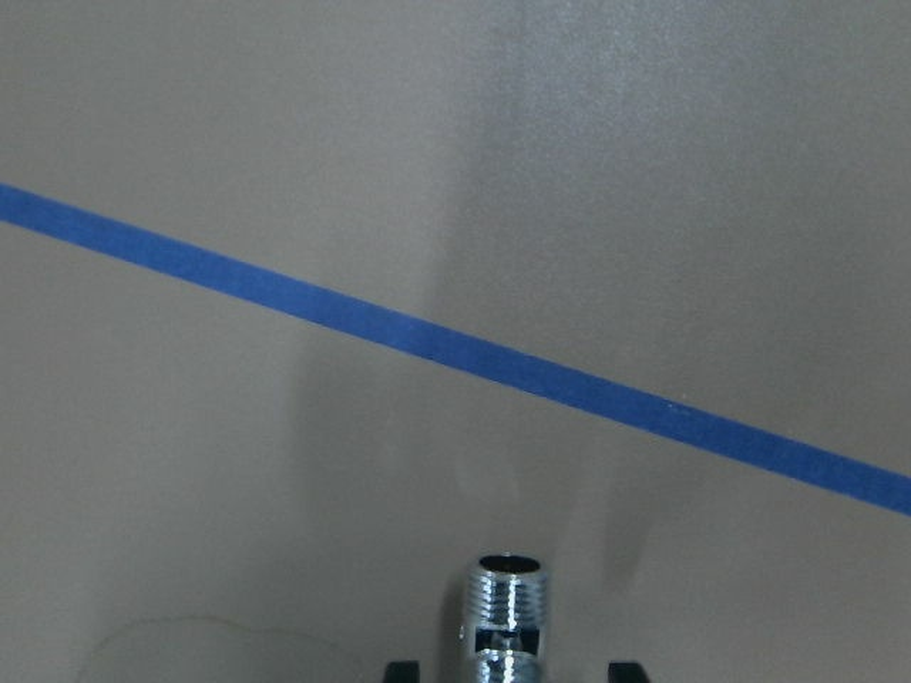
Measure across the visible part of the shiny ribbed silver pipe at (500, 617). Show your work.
True size: about 1.9 cm
Opposite edges: (463, 617), (546, 619)
Apparent size = sqrt((546 - 463)^2 + (619 - 617)^2) = 83 px
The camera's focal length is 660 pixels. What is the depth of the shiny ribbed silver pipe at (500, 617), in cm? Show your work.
Distance = focal length * true size / apparent size = 660 * 1.9 / 83 = 15.1 cm
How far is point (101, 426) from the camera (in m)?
0.183
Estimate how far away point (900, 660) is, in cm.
17.8
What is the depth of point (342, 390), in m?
0.180
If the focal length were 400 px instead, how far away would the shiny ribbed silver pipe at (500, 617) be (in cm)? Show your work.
Distance = focal length * true size / apparent size = 400 * 1.9 / 83 = 9.2 cm
